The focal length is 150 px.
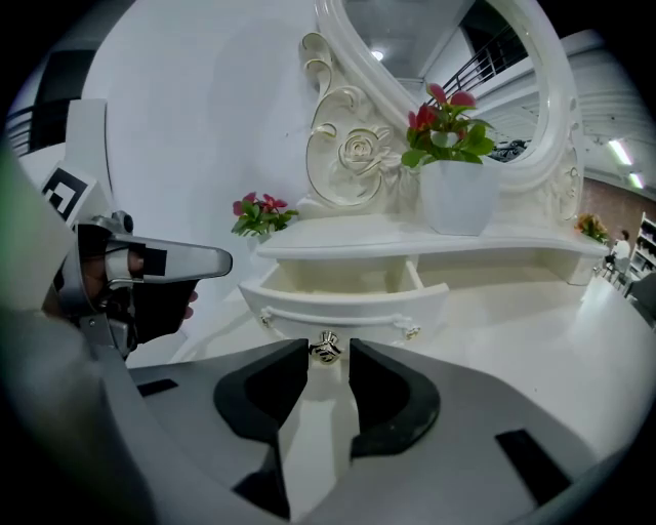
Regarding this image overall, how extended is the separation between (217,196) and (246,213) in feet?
0.570

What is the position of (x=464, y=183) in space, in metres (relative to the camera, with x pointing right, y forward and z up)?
(0.111, 0.094, 0.065)

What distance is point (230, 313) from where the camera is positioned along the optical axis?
0.692ft

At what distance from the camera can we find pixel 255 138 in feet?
0.770

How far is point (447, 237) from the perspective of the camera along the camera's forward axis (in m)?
0.125

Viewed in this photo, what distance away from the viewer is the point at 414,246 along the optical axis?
0.406 ft

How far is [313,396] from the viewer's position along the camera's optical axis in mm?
107

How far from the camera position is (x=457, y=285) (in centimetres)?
18.7

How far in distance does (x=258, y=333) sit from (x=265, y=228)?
0.470 ft

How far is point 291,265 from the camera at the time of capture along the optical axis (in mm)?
178

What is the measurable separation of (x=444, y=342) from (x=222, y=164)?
0.473 meters

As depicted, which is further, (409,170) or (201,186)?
(201,186)

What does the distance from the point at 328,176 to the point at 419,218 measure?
0.148 metres

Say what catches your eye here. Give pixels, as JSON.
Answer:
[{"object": "small metal knob", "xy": [326, 349]}, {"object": "drawer", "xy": [343, 298]}]

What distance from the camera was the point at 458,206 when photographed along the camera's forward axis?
0.354 feet

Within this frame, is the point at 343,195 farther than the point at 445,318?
Yes

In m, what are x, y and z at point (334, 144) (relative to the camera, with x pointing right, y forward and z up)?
(0.008, 0.198, 0.176)

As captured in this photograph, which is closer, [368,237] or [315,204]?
[368,237]
